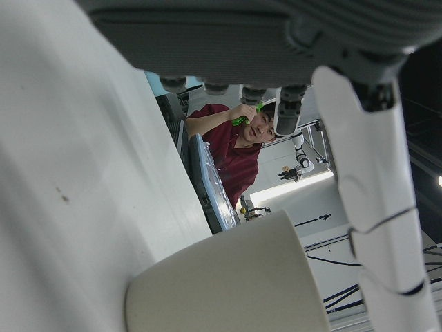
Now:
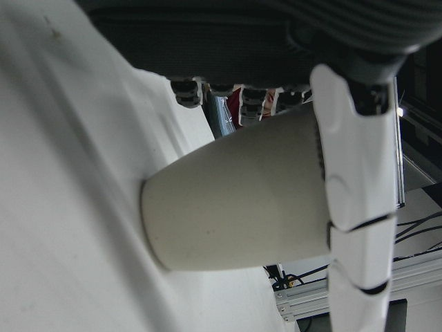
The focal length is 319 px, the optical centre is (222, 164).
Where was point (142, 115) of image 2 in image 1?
[131, 222]
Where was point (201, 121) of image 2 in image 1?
[183, 185]
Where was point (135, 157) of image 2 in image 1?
[126, 271]
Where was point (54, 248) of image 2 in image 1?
out of view
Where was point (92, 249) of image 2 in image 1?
out of view
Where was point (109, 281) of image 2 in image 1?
out of view
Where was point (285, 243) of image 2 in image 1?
out of view
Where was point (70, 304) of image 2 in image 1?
out of view
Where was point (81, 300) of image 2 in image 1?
out of view
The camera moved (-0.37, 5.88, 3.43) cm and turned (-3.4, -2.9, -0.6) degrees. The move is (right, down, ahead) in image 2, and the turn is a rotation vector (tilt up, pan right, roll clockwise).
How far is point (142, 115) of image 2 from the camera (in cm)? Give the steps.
In image 1: (131, 222)
Lens distortion: small
Without the rotation = (131, 222) rotated by (3.4, 2.9, 0.6) degrees = (148, 201)
Disparity in y = 201 - 115 = 86 px
Pixels from centre = 201 - 164 = 37 px
Depth = (focal length * move down - pixels from centre * move ahead) / disparity = (319 * 5.88 - 37 * 3.43) / 86 = (1875.72 - 126.91) / 86 = 1748.81 / 86 = 20.3 cm
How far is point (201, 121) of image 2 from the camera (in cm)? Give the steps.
In image 1: (183, 185)
Lens distortion: small
Without the rotation = (183, 185) rotated by (3.4, 2.9, 0.6) degrees = (199, 166)
Disparity in y = 166 - 121 = 45 px
Pixels from centre = 166 - 164 = 2 px
Depth = (focal length * move down - pixels from centre * move ahead) / disparity = (319 * 5.88 - 2 * 3.43) / 45 = (1875.72 - 6.86) / 45 = 1868.86 / 45 = 41.5 cm
